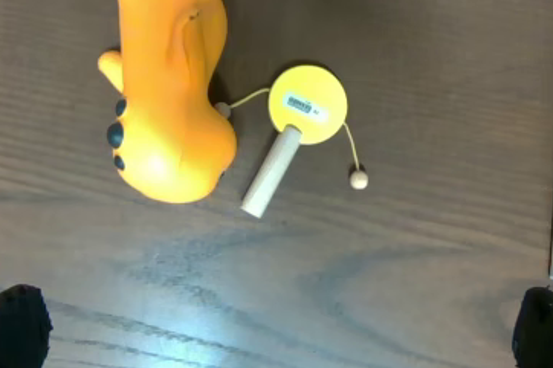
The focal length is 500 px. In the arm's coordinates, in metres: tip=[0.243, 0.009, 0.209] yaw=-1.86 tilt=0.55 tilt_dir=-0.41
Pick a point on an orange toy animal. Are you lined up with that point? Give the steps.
Orange toy animal: at (170, 135)
Where the gripper would land: (245, 223)
Error right in the picture ~ -0.040 m
Error up in the picture ~ 0.050 m
Picture right, in the arm's axes = (cos(yaw), sin(yaw)) = (cos(-1.86), sin(-1.86)) = (-0.285, -0.958)
Picture up, in the arm's axes = (-sin(yaw), cos(yaw)) = (0.958, -0.285)
Move = error right * picture right + error up * picture up = -0.040 * (-0.285, -0.958) + 0.050 * (0.958, -0.285) = (0.059, 0.024) m
New position = tip + move = (0.243, 0.009) + (0.059, 0.024) = (0.302, 0.033) m
Distance to move = sqrt(0.059**2 + 0.024**2) = 0.064 m
Lined up (within 0.02 m)? 0.064 >= 0.02, so no
